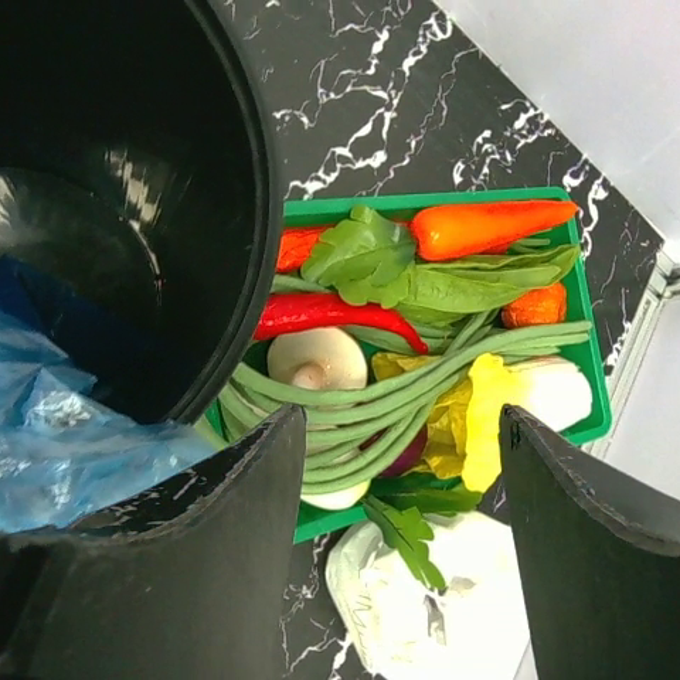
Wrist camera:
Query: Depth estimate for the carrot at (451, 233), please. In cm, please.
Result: Around 45.8 centimeters.
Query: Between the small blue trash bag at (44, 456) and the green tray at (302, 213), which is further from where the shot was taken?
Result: The green tray.
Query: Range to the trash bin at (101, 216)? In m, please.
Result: Around 0.409 meters.
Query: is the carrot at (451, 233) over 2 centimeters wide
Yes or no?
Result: Yes.
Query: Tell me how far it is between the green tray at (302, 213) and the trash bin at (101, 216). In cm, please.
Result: Around 14.9 centimeters.
